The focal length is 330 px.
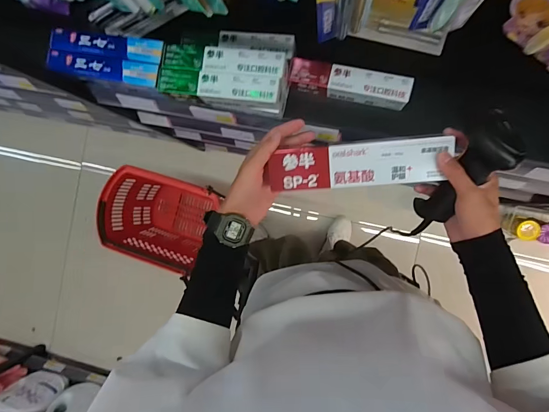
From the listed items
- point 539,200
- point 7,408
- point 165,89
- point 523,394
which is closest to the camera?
point 523,394

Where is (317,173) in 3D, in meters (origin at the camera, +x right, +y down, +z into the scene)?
(0.054, -0.041, 0.429)

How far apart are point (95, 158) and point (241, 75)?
125.8 cm

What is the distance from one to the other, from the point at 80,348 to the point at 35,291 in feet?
1.125

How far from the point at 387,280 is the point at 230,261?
26.5 centimetres

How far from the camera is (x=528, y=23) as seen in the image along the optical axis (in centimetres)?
37.1

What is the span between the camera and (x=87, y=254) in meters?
1.609

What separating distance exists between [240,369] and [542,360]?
0.335 m

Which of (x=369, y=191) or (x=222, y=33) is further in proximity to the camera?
(x=369, y=191)

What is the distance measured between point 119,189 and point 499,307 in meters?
1.194

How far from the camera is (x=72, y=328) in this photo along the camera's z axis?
158.6 cm

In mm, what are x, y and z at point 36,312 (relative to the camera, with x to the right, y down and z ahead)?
(-1108, 495, 1543)

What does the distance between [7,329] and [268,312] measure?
1716 millimetres

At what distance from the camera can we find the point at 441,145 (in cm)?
40.3

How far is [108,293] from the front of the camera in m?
1.660

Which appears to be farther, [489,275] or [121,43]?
[121,43]

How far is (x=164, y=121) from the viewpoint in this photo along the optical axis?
3.101 ft

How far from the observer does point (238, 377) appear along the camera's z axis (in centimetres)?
33.1

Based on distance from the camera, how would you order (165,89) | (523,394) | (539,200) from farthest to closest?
1. (539,200)
2. (165,89)
3. (523,394)

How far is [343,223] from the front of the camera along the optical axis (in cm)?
138.7

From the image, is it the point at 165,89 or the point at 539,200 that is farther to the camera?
the point at 539,200

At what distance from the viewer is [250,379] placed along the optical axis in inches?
12.54

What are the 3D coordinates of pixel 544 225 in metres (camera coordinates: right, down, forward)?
(0.859, 0.064, 1.075)
